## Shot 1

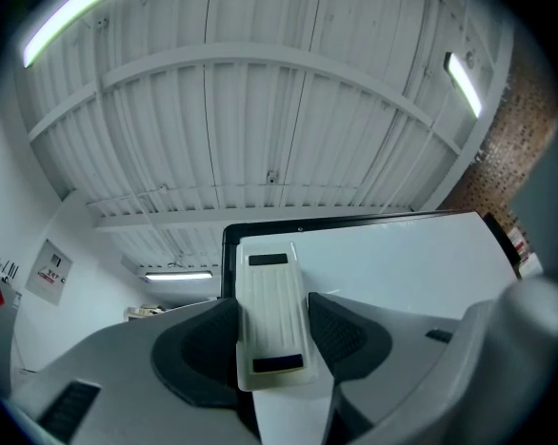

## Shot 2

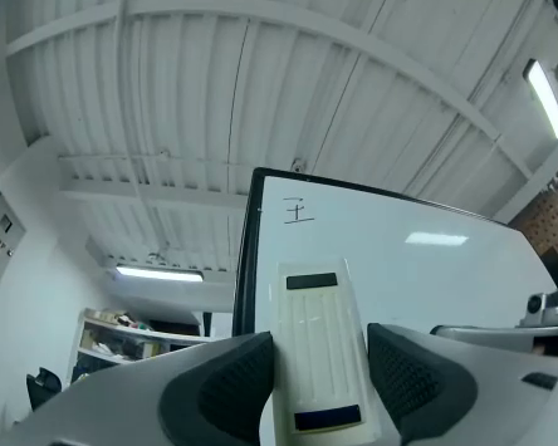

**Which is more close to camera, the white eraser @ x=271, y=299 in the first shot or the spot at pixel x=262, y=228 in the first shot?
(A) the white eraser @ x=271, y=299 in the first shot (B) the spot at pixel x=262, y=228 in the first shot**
A

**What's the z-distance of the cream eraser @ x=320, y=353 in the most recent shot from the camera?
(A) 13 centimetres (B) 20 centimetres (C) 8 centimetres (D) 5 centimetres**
C

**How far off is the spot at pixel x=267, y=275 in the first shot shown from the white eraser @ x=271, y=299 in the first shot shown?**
2 centimetres

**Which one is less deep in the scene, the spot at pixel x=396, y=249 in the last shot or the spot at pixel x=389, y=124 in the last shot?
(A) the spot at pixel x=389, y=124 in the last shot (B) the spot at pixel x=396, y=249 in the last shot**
B

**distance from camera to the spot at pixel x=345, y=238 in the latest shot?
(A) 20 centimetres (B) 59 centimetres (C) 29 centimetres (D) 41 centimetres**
A

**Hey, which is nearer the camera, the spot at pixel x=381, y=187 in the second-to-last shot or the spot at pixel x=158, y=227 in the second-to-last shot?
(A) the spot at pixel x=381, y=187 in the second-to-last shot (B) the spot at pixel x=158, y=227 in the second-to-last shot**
B

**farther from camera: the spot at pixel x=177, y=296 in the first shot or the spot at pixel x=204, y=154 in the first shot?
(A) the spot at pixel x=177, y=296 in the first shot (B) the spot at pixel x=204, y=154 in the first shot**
A

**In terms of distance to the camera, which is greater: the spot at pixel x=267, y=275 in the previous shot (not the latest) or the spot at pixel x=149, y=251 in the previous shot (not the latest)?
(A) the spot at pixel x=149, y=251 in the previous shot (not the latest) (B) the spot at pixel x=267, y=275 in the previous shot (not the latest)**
A

